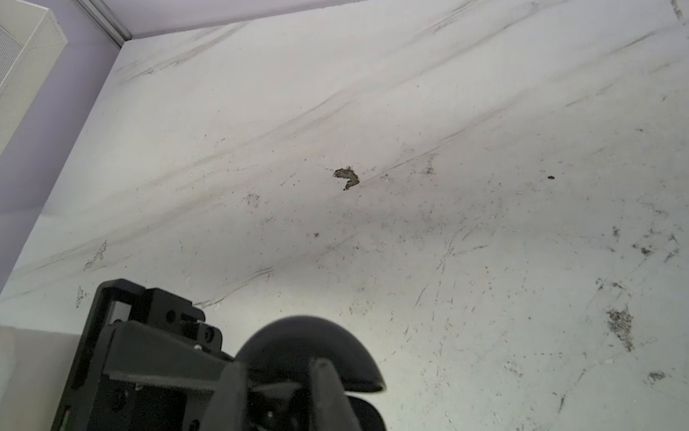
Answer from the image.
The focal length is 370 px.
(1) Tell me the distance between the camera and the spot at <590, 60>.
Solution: ~41.8 centimetres
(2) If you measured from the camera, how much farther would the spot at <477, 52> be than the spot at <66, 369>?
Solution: ~30.7 centimetres
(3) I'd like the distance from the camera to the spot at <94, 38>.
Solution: ~64.0 centimetres
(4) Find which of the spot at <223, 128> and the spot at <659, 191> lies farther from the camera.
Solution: the spot at <223, 128>
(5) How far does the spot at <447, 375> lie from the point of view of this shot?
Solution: ~34.8 centimetres
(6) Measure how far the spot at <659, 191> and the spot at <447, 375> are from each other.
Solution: ~22.8 centimetres
